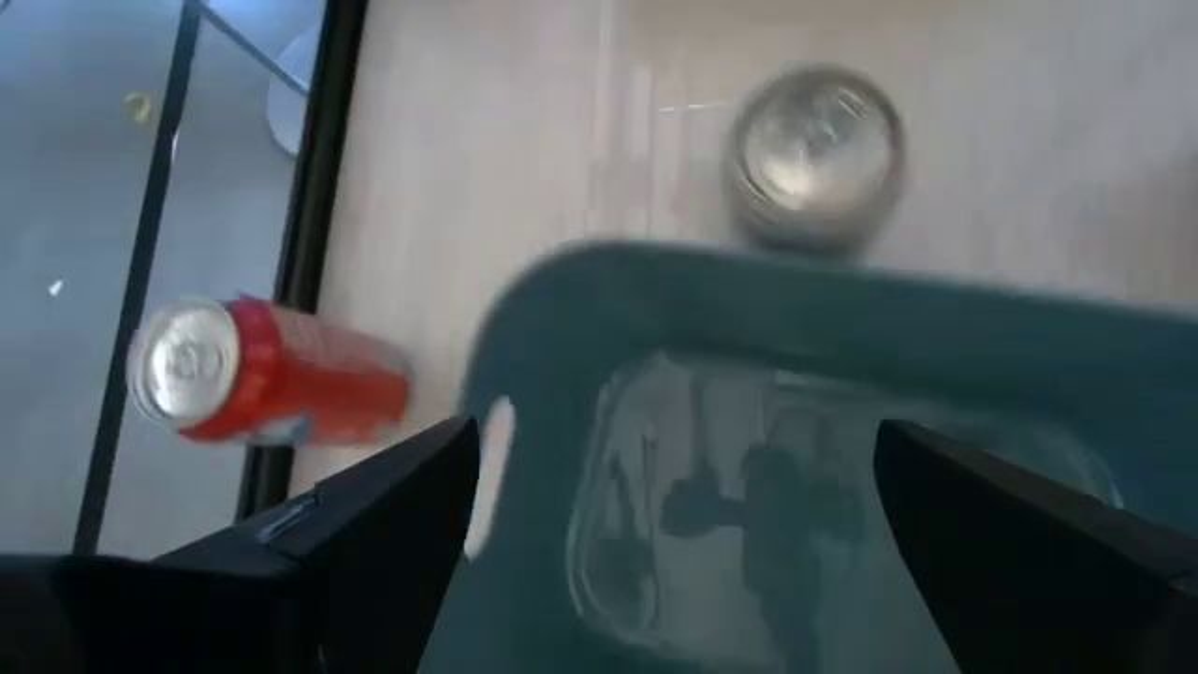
Name the side of the red can @ <262, 369> where the silver can @ <815, 150> is, right or left.
right
In standard image coordinates, where y grows downward, which of the red can @ <262, 369> or the silver can @ <815, 150> has the larger y value?
the red can
Nudging the red can @ <262, 369> so it sits further from the image's vertical centre line means moving it which way, left or right?
left
If the blue-grey bin @ <785, 356> were dragged vertically to the bottom of the photo, would the bottom-left quarter contain it?
no
